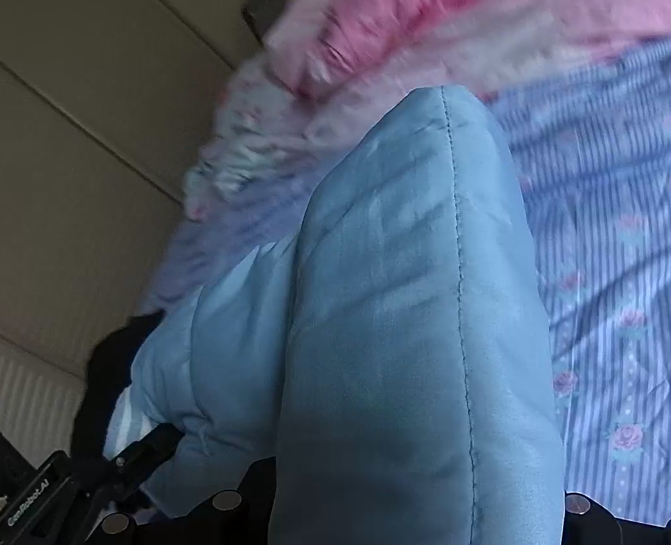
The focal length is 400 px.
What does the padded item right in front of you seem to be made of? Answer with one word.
Fabric
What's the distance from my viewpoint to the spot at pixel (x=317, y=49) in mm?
It's about 561 mm away.
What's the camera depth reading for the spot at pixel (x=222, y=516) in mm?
74 mm from the camera.
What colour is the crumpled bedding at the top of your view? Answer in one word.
Pink
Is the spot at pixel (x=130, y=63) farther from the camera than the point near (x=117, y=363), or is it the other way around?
That would be the spot at pixel (x=130, y=63).
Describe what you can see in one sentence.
My gripper is close to a folded, padded light blue piece of fabric with a stitched seam, lying on a striped floral sheet with crumpled pink and floral bedding behind it.
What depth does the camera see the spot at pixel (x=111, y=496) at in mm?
Estimated at 149 mm.
